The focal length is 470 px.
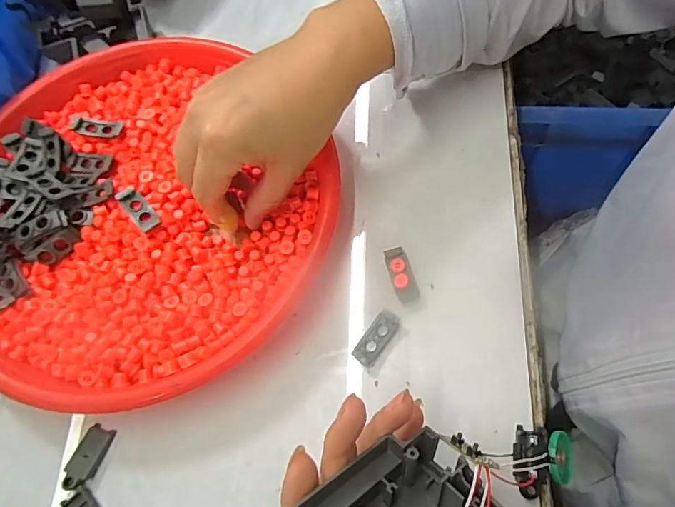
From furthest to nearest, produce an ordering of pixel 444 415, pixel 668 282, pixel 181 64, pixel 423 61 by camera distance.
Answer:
1. pixel 181 64
2. pixel 423 61
3. pixel 444 415
4. pixel 668 282

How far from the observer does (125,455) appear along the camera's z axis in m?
0.291

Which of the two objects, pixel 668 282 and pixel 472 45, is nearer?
pixel 668 282

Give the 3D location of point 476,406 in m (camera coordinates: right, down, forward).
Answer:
(0.081, 0.089, 0.261)

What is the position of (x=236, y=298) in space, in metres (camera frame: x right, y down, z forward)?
(-0.059, 0.028, 0.299)

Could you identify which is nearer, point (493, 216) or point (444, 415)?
point (444, 415)

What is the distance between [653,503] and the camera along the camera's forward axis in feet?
0.775

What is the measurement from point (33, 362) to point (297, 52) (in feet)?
0.776

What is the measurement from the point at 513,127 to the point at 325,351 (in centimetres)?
21.2

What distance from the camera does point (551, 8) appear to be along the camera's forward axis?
0.996 feet

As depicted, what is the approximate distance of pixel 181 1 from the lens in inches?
16.95

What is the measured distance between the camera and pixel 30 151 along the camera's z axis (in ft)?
1.180

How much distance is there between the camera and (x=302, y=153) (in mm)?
278

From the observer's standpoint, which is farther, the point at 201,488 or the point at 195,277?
the point at 195,277

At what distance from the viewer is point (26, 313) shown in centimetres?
31.1

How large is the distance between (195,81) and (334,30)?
0.449ft

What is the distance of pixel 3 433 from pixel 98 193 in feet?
0.515

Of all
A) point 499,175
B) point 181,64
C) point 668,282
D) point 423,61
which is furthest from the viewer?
point 181,64

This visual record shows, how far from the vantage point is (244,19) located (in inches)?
16.23

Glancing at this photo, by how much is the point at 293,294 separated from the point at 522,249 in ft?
0.496

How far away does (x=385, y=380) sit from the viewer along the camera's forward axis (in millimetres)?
277

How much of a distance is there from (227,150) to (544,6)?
0.229m

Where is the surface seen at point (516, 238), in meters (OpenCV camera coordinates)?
(0.120, -0.010, 0.300)
